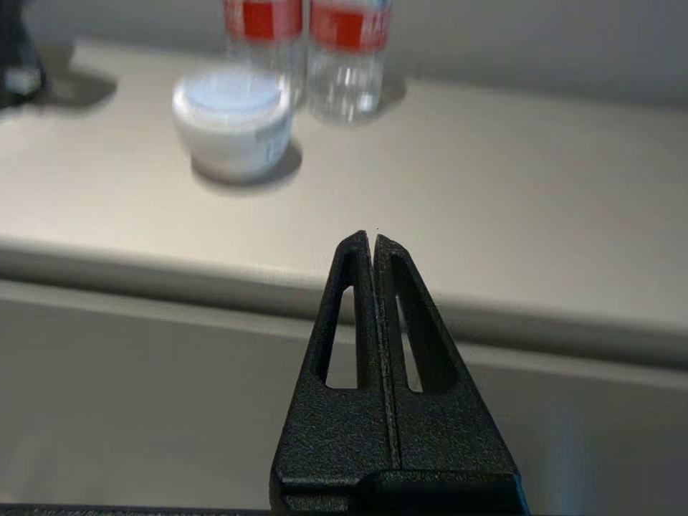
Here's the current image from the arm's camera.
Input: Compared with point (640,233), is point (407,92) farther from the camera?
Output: yes
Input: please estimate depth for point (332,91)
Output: approx. 38.3 centimetres
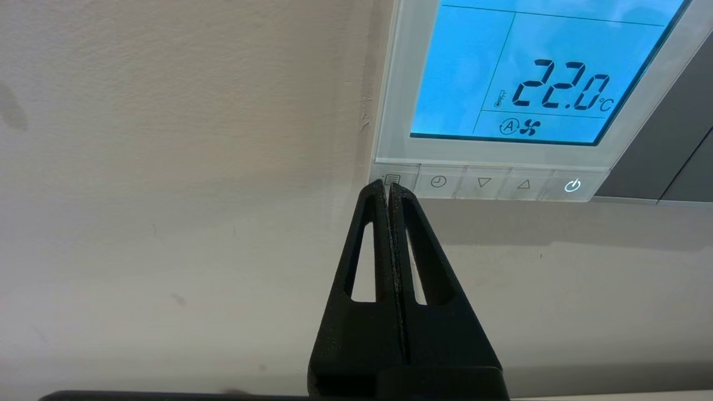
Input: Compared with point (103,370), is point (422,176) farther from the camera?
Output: no
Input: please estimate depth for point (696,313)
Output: approx. 23.4 centimetres
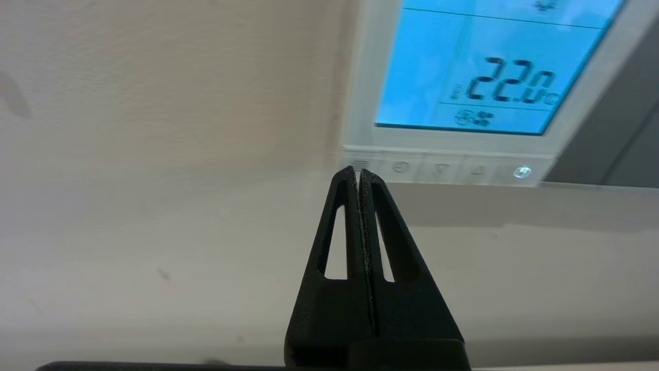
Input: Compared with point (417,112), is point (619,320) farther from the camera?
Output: yes
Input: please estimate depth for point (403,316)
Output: approx. 7.3 centimetres
